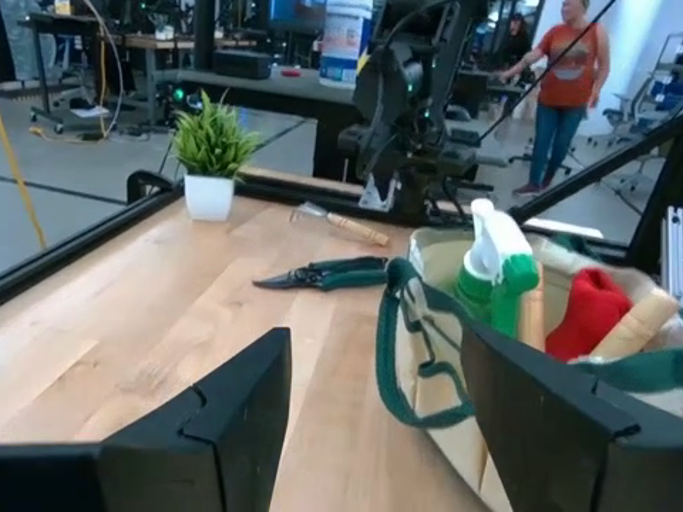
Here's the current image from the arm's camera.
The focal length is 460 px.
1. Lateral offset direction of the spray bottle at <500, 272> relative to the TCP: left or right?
Right
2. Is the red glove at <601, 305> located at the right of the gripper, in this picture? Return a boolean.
True
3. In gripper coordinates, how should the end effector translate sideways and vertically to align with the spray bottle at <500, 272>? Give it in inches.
2.9 in to the right / 1.1 in down
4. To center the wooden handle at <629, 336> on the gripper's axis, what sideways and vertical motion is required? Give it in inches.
6.0 in to the right / 2.7 in down
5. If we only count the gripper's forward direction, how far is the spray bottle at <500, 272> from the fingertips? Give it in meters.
About 0.120 m
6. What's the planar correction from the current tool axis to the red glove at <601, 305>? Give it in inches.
6.2 in to the right / 2.7 in down
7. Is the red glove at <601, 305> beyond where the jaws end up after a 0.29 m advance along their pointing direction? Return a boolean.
False
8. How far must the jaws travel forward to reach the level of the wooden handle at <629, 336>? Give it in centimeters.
About 12.5 cm
